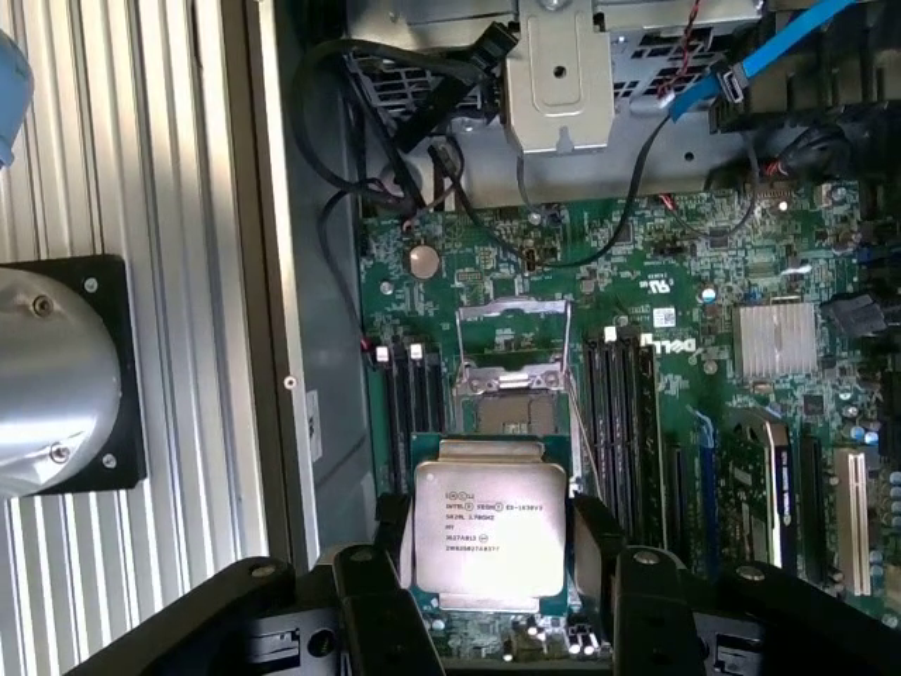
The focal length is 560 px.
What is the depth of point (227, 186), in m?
0.375
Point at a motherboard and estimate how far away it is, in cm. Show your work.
Location: (714, 407)
Edge pixels: (372, 442), (880, 402)
Size in pixels = √((880 - 372)² + (442 - 402)²) = 510 px
Actual size ≈ 31.2 cm
Distance = focal length × actual size / size in pixels = 560 × 31.2 / 510 = 34.3 cm
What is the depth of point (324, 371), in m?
0.266
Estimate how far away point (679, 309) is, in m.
0.338
